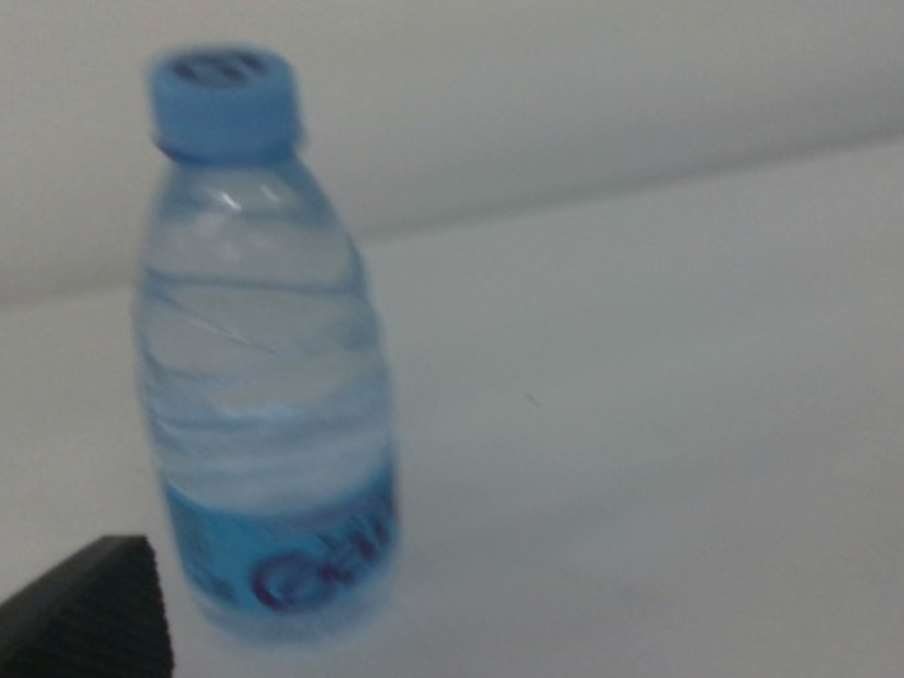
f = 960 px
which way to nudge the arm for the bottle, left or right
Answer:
left
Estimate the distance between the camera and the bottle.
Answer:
240 millimetres
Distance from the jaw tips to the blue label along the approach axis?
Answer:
133 millimetres
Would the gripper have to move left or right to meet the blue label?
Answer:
left
